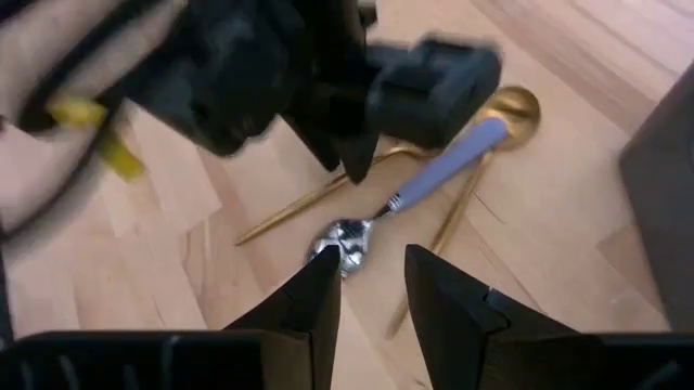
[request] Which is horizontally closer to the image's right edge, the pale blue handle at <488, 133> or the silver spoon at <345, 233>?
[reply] the pale blue handle
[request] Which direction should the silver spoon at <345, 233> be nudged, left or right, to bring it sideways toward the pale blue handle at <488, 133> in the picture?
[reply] right
